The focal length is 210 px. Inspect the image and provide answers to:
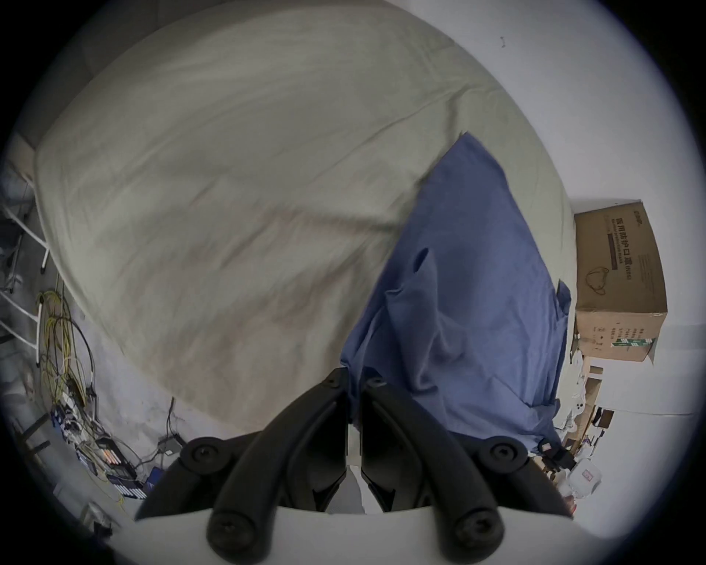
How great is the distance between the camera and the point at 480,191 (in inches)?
8.29

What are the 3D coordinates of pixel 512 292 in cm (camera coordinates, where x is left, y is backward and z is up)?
(-20.5, -21.8, -1.2)

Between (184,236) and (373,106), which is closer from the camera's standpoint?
(184,236)

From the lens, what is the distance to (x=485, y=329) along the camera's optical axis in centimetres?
19.3

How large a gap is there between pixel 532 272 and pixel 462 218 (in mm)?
175

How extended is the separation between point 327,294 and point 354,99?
0.664 feet

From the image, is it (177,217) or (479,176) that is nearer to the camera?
(177,217)

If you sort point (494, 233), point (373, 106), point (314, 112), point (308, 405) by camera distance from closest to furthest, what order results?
point (308, 405) < point (314, 112) < point (373, 106) < point (494, 233)

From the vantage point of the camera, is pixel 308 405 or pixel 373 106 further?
pixel 373 106

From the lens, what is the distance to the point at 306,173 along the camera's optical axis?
0.472ft

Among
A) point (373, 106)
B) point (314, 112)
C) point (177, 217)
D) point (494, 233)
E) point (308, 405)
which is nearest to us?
point (308, 405)

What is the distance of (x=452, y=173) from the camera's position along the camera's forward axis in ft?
0.653

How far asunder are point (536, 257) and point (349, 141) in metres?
0.322

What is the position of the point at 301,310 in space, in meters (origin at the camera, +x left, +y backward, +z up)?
(0.035, -0.138, -0.018)

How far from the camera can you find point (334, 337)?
14.4 centimetres

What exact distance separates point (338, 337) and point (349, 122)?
192 mm

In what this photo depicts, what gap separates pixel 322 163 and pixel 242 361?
0.519 ft

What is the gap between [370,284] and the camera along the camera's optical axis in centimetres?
15.8

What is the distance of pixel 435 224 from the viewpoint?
182 mm

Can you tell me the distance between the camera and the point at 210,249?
117mm

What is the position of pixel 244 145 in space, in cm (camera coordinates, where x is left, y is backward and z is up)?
(8.4, -12.5, 10.8)

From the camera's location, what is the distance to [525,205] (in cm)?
29.2

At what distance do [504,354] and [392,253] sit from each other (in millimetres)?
196
